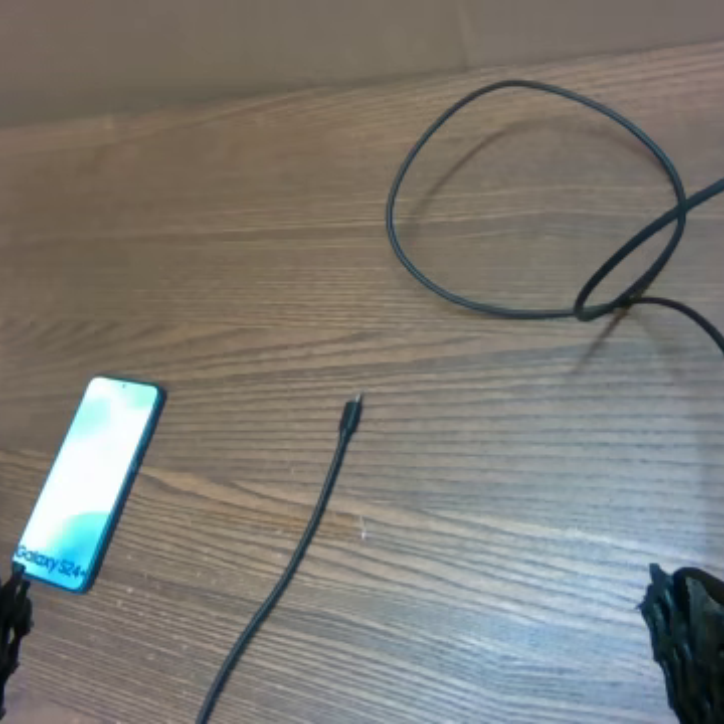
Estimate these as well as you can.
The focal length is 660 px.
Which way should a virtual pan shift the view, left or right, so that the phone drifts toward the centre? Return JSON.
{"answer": "left"}
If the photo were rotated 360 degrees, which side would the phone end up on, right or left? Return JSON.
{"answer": "left"}
